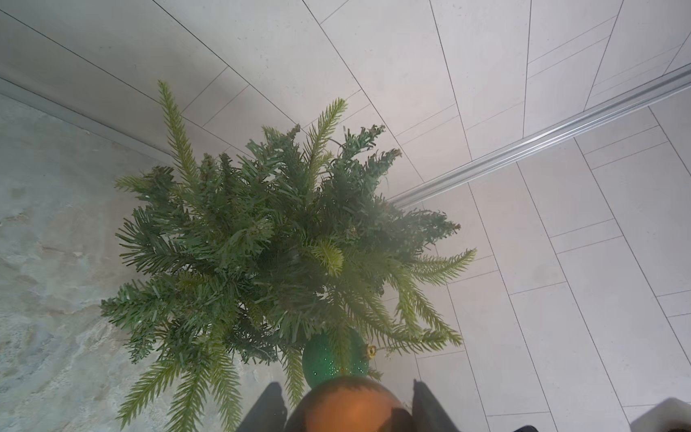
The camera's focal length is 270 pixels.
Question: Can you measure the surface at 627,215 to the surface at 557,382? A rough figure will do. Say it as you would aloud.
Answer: three hundred sixty-one millimetres

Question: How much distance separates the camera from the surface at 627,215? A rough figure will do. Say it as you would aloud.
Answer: five hundred sixty-eight millimetres

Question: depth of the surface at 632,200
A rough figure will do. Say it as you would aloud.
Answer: five hundred seventy millimetres

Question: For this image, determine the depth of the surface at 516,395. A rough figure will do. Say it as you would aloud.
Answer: five hundred eighty millimetres

